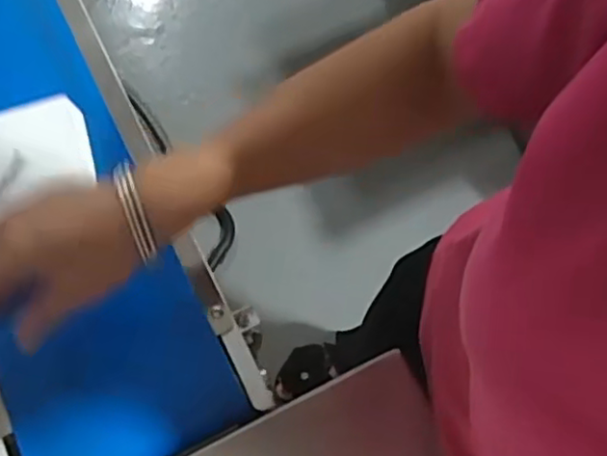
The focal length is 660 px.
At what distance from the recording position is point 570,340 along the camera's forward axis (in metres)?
0.24

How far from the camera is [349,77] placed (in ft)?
1.30

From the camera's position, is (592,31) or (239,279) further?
(239,279)

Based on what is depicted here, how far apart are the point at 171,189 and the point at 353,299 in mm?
1024

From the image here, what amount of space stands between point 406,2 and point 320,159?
3.969 ft

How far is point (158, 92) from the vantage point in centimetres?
146.8

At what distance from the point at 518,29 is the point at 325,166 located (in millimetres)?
161

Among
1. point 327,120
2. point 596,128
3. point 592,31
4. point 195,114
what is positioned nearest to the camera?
point 596,128

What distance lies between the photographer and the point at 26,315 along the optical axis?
39.6 centimetres

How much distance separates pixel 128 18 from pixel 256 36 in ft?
1.09

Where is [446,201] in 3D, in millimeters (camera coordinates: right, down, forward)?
(280, -51, 1330)

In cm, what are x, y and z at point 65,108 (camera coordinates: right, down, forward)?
(-19.0, -9.5, 51.4)

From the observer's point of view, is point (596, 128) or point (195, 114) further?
point (195, 114)

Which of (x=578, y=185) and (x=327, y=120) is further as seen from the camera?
(x=327, y=120)

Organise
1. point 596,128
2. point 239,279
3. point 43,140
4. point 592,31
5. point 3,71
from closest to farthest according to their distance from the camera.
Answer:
point 596,128
point 592,31
point 43,140
point 3,71
point 239,279

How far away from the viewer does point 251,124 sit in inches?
15.60

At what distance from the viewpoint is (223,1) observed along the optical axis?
167.2cm

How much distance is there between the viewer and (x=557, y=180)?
0.24 m

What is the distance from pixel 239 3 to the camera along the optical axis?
1.68m

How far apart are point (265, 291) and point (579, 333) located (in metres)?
1.13

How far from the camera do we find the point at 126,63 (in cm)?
146.1

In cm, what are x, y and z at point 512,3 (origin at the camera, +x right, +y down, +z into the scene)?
(8.9, -9.7, 29.3)

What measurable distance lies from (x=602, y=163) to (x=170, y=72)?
137.8cm
